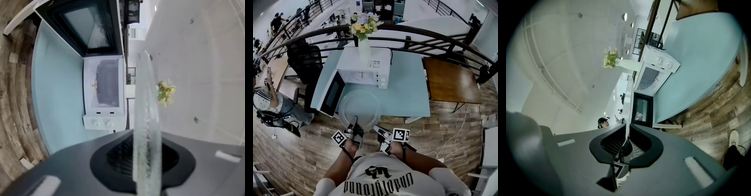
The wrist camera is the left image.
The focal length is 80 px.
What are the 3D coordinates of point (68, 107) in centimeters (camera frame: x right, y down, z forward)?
(-24.3, 4.7, 35.3)

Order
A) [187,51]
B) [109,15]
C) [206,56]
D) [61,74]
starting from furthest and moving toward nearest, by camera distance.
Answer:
[187,51], [206,56], [61,74], [109,15]

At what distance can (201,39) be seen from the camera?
1576 mm

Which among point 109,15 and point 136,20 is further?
point 136,20

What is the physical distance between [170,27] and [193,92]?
296.9 cm

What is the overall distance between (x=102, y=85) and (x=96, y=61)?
0.456ft

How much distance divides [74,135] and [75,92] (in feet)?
0.689

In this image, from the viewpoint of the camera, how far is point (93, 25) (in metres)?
0.216

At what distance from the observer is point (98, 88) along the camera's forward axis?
1.529 ft

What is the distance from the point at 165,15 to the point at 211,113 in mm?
3969

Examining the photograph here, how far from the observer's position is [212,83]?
1567 mm

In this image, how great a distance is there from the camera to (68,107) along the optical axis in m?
0.353

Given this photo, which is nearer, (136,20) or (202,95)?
(136,20)

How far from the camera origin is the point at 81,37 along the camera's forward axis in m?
0.277

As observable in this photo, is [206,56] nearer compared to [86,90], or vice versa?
[86,90]

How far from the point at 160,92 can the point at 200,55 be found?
2.920 metres

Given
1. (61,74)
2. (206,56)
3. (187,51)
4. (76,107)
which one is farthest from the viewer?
(187,51)

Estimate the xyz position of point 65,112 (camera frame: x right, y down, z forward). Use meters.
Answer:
(-0.243, 0.066, 0.332)

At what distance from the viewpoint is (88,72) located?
0.454 m

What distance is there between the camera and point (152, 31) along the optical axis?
325.4 cm

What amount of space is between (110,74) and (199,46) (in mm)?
3272

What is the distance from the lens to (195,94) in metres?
2.270

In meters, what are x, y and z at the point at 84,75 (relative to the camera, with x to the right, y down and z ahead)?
(-0.217, -0.122, 0.457)
